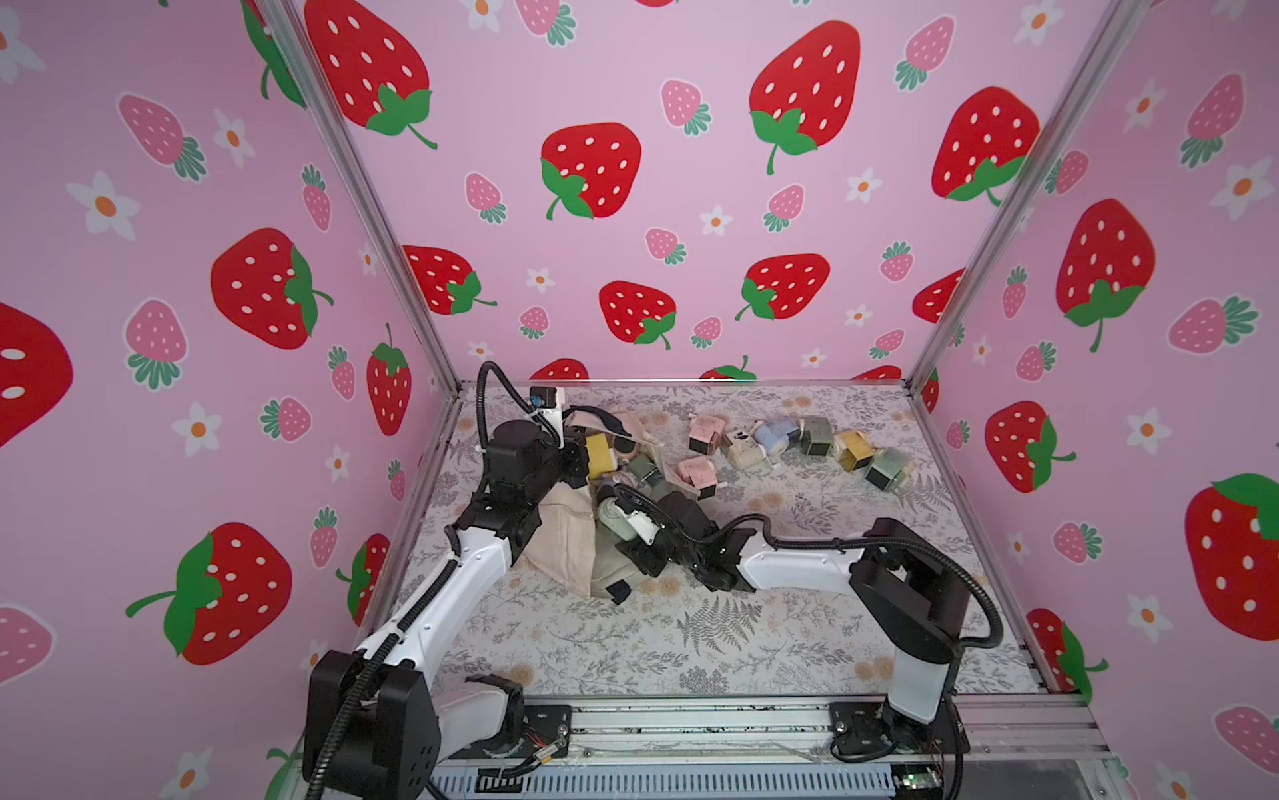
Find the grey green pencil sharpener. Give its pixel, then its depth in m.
(817, 434), 1.062 m
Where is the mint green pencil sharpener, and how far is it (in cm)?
(890, 470), 100.6 cm
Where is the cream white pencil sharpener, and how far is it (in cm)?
(745, 451), 105.4 cm
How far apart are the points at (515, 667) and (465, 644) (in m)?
0.099
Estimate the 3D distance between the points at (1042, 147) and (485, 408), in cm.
100.6
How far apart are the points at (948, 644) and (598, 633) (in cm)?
56.7
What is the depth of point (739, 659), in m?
0.826
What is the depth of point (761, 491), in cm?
103.9
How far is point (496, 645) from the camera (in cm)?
84.3
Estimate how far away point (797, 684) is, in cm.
80.1
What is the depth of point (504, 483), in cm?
61.8
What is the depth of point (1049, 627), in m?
0.850
